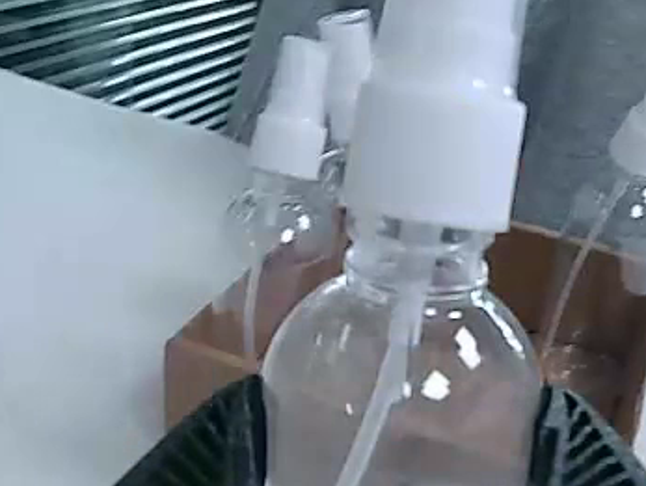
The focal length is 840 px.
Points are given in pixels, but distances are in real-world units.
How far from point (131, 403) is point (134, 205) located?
159 millimetres

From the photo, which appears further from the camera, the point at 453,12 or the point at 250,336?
the point at 250,336

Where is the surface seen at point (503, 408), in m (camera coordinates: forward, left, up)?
(0.121, -0.027, -0.024)

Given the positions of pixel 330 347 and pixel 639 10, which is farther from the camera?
pixel 639 10

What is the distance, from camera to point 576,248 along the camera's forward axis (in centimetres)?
36.1

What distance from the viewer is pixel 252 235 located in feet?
0.927

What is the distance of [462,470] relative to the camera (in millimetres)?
120

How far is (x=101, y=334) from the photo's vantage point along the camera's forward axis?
0.367 metres

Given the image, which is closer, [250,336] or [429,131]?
[429,131]

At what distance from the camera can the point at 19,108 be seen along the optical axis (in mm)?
562

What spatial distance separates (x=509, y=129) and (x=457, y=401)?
0.128 ft

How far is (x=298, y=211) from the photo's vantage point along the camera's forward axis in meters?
0.274

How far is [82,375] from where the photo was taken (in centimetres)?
34.3

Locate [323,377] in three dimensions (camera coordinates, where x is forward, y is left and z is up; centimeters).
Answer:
(12.3, 0.0, -2.0)

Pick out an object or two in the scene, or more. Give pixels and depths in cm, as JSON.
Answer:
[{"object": "bottle", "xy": [391, 405], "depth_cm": 11.9}]

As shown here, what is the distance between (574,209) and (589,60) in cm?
8.2

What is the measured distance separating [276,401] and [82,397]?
222 millimetres

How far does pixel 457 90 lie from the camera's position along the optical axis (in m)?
0.108
